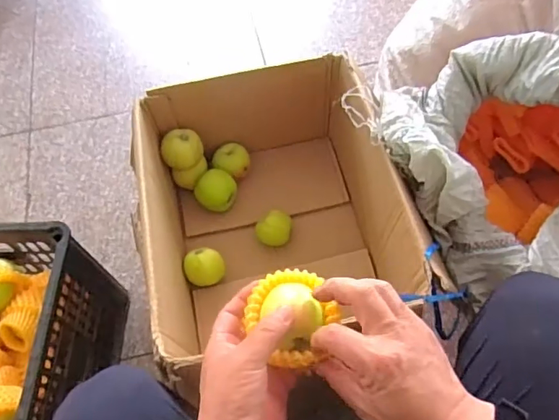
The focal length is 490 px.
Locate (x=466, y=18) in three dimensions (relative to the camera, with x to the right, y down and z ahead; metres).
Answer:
(0.276, -0.281, 0.723)

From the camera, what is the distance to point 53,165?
1.189m

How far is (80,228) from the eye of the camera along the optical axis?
109.8 cm

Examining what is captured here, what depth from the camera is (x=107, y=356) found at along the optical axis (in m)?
0.915

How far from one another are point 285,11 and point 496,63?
910mm

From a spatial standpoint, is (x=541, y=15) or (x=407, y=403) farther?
(x=541, y=15)

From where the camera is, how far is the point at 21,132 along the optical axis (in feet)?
4.069

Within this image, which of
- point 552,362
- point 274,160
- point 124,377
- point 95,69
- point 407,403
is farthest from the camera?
point 95,69

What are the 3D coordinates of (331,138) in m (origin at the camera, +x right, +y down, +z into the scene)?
(0.092, -0.127, 0.876)

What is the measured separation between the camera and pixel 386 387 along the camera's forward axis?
0.370 meters

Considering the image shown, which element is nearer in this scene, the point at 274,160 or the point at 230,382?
the point at 230,382

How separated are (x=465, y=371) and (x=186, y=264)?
16.02 inches

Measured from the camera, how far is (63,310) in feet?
2.475

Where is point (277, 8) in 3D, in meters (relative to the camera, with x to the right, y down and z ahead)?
(-0.005, -0.590, 1.442)

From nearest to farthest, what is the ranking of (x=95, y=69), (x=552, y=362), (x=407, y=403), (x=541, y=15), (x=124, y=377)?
(x=407, y=403) < (x=552, y=362) < (x=124, y=377) < (x=541, y=15) < (x=95, y=69)

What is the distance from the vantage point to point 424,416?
1.203 feet

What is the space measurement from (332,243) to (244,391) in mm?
449

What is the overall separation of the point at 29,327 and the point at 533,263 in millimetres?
700

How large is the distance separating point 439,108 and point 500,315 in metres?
0.316

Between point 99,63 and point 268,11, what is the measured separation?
50.3cm

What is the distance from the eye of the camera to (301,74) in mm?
766

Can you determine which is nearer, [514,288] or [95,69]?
[514,288]

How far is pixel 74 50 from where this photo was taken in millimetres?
1393
